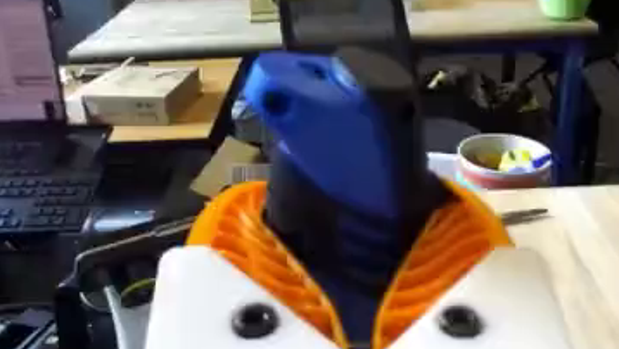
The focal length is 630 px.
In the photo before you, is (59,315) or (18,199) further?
(18,199)

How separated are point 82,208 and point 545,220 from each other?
625 mm

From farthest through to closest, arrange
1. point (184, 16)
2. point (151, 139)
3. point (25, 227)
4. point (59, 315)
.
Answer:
point (184, 16) > point (151, 139) > point (25, 227) > point (59, 315)

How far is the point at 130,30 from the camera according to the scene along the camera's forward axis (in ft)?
6.57

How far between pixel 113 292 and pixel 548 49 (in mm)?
1841

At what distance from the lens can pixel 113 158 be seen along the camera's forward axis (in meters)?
1.30

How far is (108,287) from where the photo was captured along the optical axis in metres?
0.28

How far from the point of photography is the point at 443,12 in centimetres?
196.5

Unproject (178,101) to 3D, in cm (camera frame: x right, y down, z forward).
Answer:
(-28.4, -16.2, 140.1)

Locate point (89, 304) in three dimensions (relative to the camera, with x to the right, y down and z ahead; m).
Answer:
(-0.100, 0.059, 0.300)

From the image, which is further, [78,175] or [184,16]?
[184,16]

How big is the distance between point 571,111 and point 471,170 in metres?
1.33

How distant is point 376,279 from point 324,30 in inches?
64.62

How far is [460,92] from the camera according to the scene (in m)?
2.50

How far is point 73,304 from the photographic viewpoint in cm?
31.0

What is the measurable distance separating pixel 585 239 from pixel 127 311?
0.66m

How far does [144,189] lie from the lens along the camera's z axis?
50.04 inches

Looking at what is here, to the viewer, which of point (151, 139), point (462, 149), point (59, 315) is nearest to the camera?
point (59, 315)

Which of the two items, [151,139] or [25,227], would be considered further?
[151,139]

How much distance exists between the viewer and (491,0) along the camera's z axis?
81.96 inches

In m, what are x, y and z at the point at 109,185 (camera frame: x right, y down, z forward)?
(-0.393, 0.021, 1.288)

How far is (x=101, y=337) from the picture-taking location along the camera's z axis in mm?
306

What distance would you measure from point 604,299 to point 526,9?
1523 millimetres
